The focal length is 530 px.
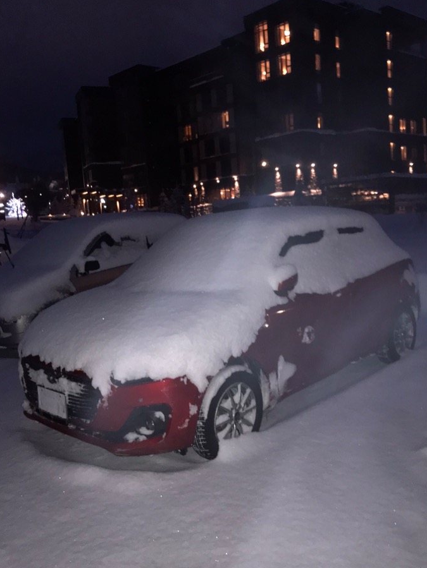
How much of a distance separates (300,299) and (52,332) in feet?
6.66

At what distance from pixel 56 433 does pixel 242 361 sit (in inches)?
69.6

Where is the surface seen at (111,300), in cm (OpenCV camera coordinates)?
(-87, 14, 451)

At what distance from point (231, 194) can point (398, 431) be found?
4931cm

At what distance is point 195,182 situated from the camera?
56.5 meters

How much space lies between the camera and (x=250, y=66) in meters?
46.6

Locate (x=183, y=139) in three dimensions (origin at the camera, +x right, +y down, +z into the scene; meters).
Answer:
(-3.27, -15.92, 58.05)

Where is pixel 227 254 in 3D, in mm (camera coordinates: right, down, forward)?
(121, -258, 4587)

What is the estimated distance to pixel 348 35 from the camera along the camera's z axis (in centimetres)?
4566

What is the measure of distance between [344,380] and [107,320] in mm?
2620

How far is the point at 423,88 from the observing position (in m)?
51.6

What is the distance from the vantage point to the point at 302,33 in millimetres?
41785

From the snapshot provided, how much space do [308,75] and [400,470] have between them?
143 feet

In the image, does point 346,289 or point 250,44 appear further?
point 250,44

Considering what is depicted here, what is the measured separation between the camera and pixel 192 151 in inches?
2240

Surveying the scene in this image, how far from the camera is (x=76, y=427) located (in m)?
3.66

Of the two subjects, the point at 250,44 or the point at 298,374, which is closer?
the point at 298,374

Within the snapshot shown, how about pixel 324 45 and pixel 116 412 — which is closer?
pixel 116 412

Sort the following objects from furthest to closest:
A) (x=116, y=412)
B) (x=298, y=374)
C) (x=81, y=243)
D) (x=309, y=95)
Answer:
(x=309, y=95) → (x=81, y=243) → (x=298, y=374) → (x=116, y=412)

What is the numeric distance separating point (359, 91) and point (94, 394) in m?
48.5

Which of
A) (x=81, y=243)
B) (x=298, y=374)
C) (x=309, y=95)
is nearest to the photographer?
(x=298, y=374)

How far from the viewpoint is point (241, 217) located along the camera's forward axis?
5177 mm

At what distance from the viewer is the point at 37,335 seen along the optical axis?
425 cm
